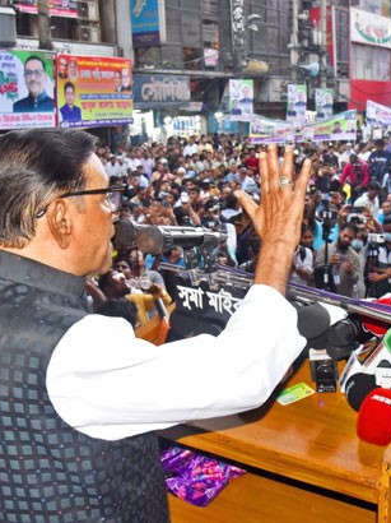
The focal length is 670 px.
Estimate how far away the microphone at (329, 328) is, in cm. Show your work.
Edge pixels: (296, 305), (370, 338)
True size across the line of sight ≈ 20.7 cm
Size in pixels = √((370 − 296)² + (338 − 305)²) = 81 px
Depth = focal length × true size / size in pixels = 670 × 20.7 / 81 = 171.2 cm
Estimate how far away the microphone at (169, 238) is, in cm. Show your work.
Edge pixels: (114, 228), (225, 240)
True size across the line of sight ≈ 24.9 cm
Size in pixels = √((225 − 114)² + (240 − 228)²) = 112 px
Depth = focal length × true size / size in pixels = 670 × 24.9 / 112 = 149.0 cm
